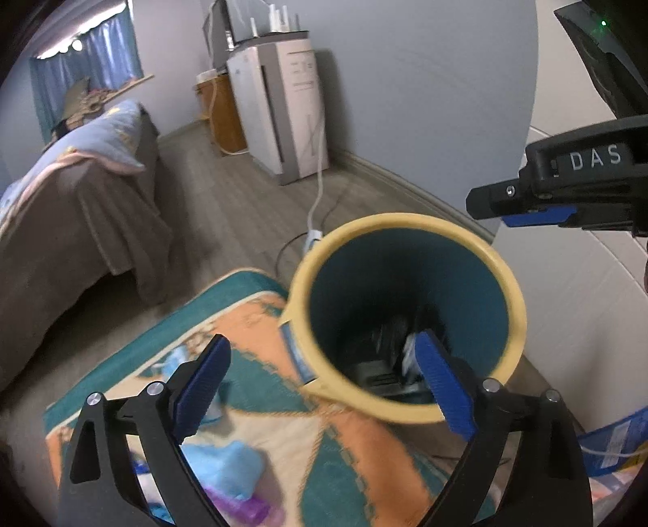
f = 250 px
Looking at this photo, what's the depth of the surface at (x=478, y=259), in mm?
272 mm or so.

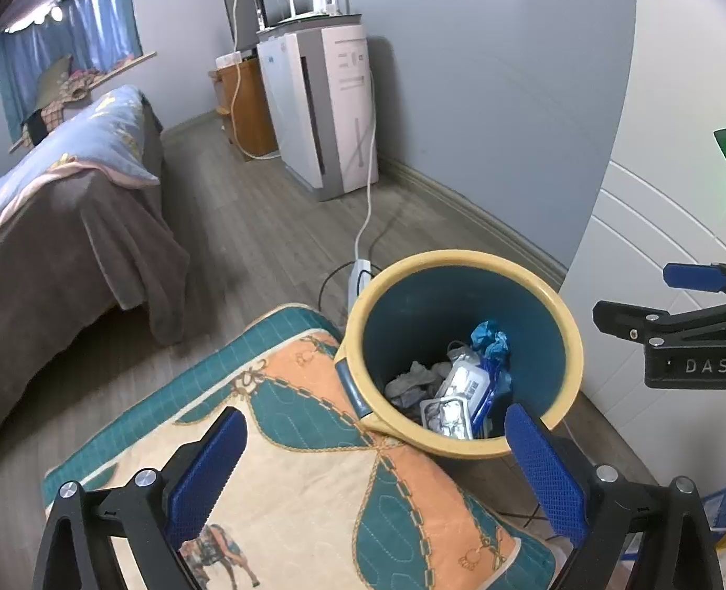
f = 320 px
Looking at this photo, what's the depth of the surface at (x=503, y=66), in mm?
497 mm or so.

